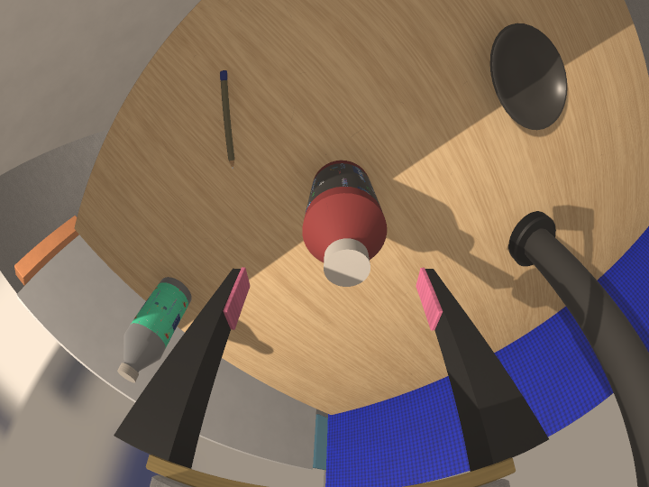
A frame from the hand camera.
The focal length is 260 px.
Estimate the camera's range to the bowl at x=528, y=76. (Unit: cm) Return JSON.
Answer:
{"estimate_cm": 18.9}
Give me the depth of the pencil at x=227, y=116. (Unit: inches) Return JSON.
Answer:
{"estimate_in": 9.4}
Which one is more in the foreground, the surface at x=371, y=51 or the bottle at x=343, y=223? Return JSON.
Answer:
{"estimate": "bottle at x=343, y=223"}
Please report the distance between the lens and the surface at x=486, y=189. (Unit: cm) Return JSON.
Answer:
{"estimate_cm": 27.8}
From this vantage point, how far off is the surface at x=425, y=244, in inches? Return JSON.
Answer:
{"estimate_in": 12.8}
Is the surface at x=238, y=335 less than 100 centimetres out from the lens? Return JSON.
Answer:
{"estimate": true}
